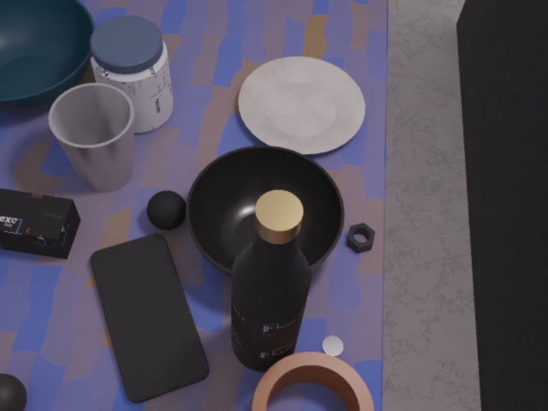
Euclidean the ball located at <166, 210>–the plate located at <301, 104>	22 cm
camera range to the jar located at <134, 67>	64 cm
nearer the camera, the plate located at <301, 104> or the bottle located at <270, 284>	The bottle
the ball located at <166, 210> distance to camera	63 cm
